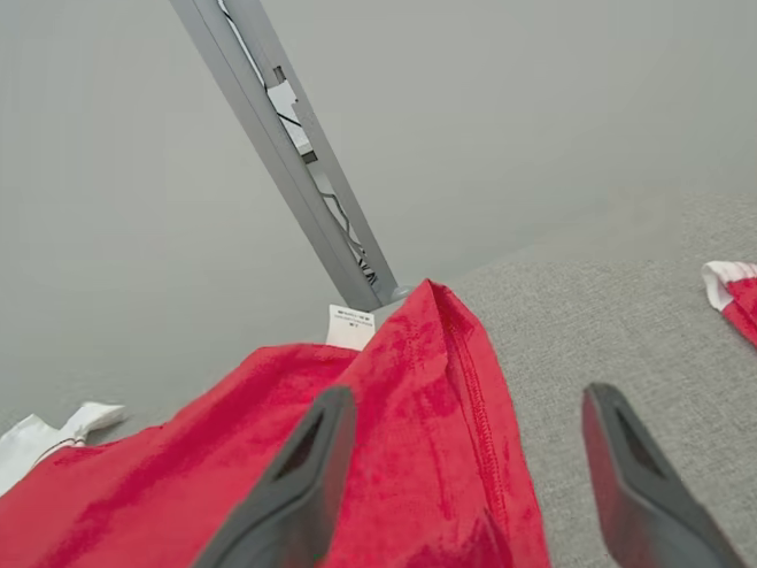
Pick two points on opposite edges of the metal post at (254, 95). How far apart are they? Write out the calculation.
Physical span ≈ 7.1 cm
Edges: (232, 108), (297, 73)
Span in pixels = √((297 − 232)² + (108 − 73)²) = 74 px
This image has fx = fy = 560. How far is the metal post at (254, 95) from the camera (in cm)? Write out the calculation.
Distance = focal length × physical span / span in pixels = 560 × 7.1 / 74 = 53.7 cm
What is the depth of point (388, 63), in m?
0.540
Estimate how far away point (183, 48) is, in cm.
51.0
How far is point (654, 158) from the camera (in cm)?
61.5
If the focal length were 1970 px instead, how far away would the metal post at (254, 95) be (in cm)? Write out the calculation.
Distance = focal length × physical span / span in pixels = 1970 × 7.1 / 74 = 189.0 cm
